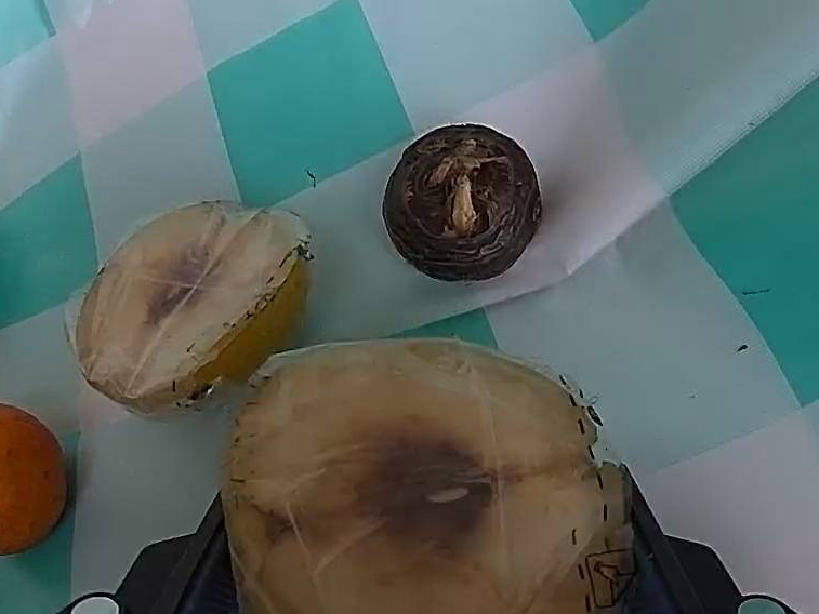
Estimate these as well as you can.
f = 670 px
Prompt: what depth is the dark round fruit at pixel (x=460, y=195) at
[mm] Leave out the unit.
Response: 153

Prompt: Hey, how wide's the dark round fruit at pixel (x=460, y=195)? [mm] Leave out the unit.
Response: 39

